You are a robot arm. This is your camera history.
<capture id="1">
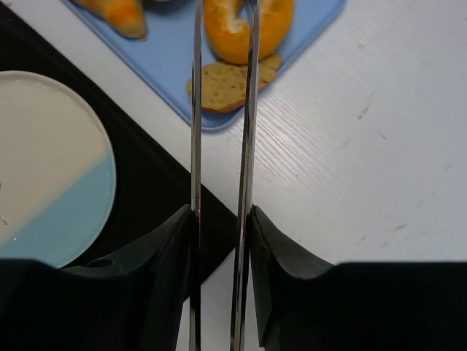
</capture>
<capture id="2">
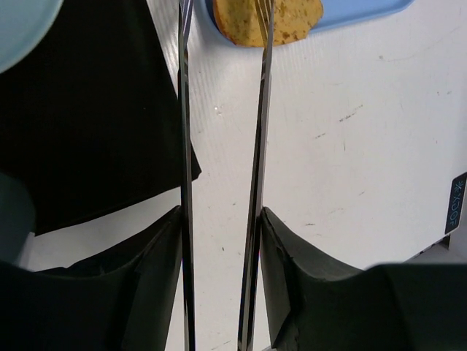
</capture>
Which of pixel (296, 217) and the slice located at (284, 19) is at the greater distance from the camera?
pixel (296, 217)
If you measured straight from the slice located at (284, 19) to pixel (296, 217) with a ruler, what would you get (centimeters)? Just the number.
20.2
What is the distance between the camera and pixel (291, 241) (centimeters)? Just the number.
9.6
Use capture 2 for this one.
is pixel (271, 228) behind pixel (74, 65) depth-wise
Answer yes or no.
no
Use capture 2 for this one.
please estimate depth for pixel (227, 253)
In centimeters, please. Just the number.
30.6
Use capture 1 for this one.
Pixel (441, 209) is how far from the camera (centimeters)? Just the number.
30.0
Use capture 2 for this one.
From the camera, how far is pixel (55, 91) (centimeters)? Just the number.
18.2
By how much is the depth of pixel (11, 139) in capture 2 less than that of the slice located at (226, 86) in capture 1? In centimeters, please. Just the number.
9.0
